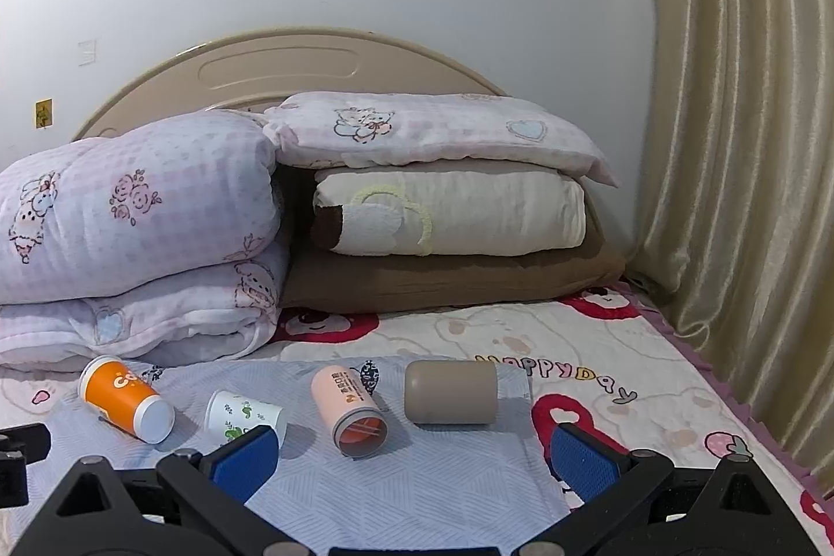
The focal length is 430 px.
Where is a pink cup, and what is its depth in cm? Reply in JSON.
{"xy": [351, 407], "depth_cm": 44.2}
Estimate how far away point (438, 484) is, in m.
0.43
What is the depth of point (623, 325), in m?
0.73
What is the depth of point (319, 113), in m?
0.65
